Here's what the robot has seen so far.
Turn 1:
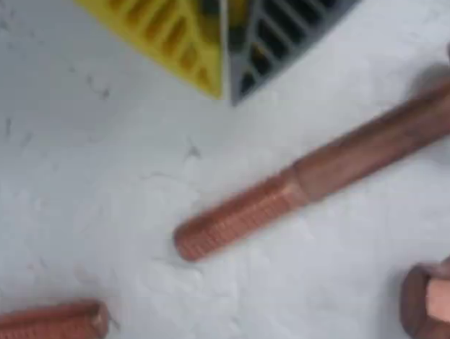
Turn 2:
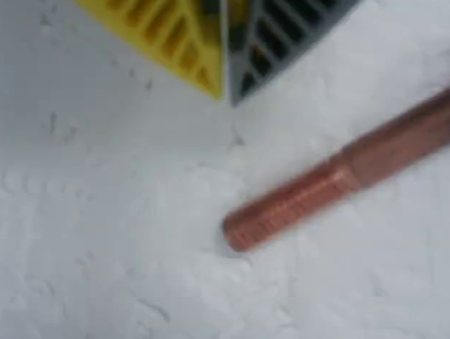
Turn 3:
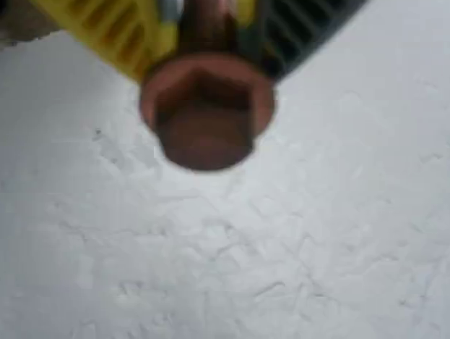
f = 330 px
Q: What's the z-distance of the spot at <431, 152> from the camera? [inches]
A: Approximately 8.9 inches
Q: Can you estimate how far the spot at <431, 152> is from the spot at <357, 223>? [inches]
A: Approximately 2.7 inches
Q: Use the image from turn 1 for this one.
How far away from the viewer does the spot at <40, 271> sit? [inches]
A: Approximately 5.6 inches
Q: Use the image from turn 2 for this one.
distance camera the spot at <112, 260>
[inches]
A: Approximately 5.8 inches
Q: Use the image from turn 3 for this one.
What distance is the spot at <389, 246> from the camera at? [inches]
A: Approximately 9.6 inches
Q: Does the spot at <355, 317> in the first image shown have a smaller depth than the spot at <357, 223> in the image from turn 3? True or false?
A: True
